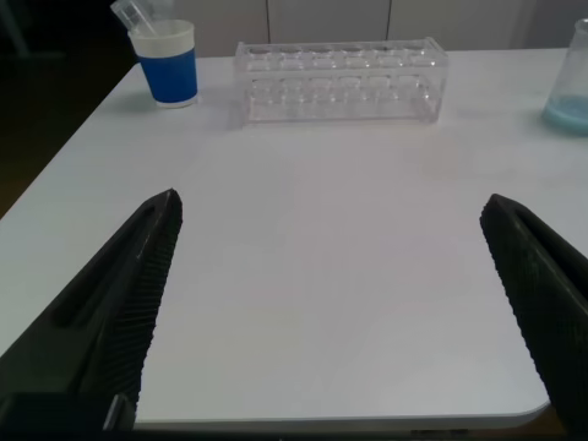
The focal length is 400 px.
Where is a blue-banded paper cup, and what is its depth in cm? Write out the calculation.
Pixel: (163, 50)
Edges: (145, 72), (194, 56)
Apparent size = √((194 - 145)² + (72 - 56)²) = 52 px
True size ≈ 6.3 cm
Distance from the camera = focal length × true size / apparent size = 400 × 6.3 / 52 = 48.5 cm
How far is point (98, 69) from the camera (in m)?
2.73
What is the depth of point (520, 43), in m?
1.08
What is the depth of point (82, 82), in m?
2.57
